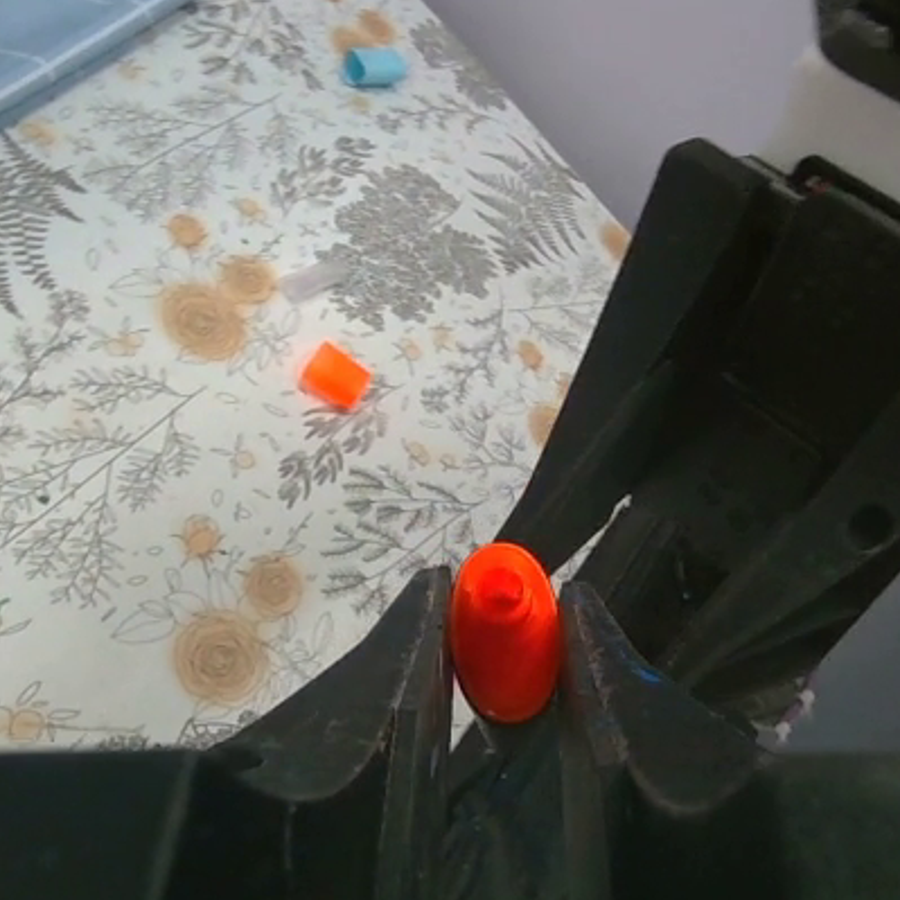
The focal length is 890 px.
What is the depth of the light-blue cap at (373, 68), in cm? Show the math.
Physical size ≈ 4.5 cm
Opposite edges: (343, 68), (407, 68)
Size in pixels = 407 − 343 = 64 px
Distance from the camera = focal length × physical size ÷ size in pixels = 890 × 4.5 ÷ 64 = 62.6 cm
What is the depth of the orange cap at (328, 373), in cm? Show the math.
Physical size ≈ 3.2 cm
Opposite edges: (310, 359), (360, 397)
Size in pixels = √((360 − 310)² + (397 − 359)²) = 63 px
Distance from the camera = focal length × physical size ÷ size in pixels = 890 × 3.2 ÷ 63 = 45.2 cm
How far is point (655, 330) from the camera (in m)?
0.185
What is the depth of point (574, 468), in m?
0.190
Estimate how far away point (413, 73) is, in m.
0.636
